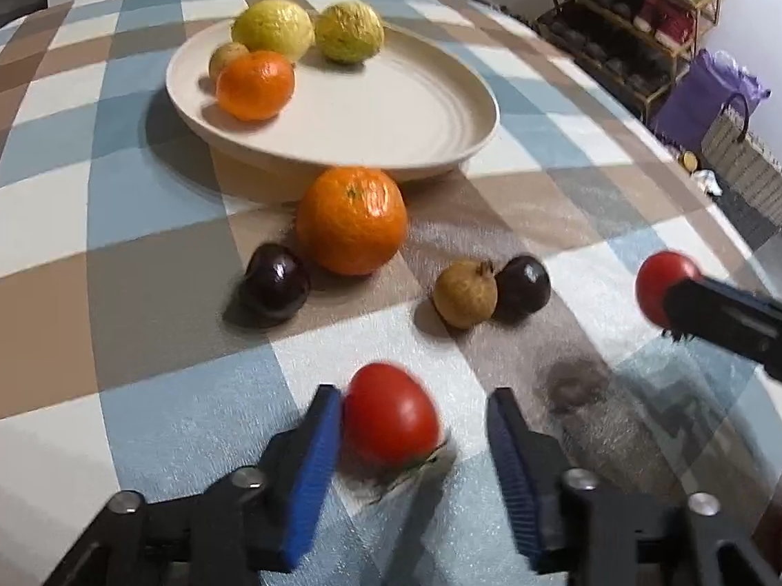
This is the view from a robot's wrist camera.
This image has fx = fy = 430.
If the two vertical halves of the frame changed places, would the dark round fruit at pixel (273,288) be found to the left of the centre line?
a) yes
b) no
b) no
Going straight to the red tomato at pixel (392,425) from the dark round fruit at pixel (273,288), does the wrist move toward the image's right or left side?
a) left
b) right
b) right
